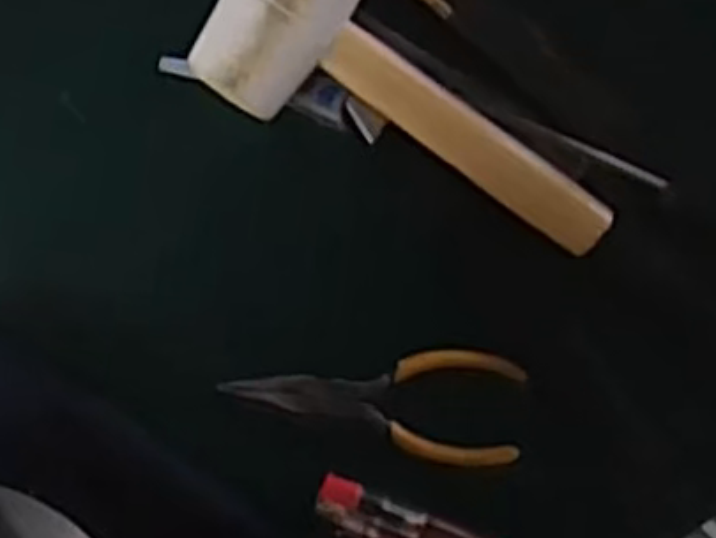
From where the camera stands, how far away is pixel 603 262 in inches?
19.04

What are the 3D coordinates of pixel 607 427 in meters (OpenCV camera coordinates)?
(0.101, 0.065, 0.487)

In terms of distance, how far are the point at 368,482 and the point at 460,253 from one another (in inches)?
3.98

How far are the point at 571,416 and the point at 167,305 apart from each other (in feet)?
0.57

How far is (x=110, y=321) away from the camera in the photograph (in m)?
0.49

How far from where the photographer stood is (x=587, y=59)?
491 mm

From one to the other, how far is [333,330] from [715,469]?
163mm

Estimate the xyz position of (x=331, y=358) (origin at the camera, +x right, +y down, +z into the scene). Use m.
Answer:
(-0.011, 0.037, 0.491)

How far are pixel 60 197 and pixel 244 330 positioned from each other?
0.314 feet

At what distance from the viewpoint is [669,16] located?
19.10 inches

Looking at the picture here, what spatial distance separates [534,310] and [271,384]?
0.11 meters

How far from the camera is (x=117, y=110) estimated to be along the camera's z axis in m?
0.50

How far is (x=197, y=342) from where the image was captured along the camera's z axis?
0.49 metres

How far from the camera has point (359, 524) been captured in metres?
0.49

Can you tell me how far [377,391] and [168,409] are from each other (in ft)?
0.28

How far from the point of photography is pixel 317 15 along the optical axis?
455 mm

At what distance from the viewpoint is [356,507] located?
48.6 centimetres

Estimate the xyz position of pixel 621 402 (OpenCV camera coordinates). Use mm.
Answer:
(106, 54, 485)
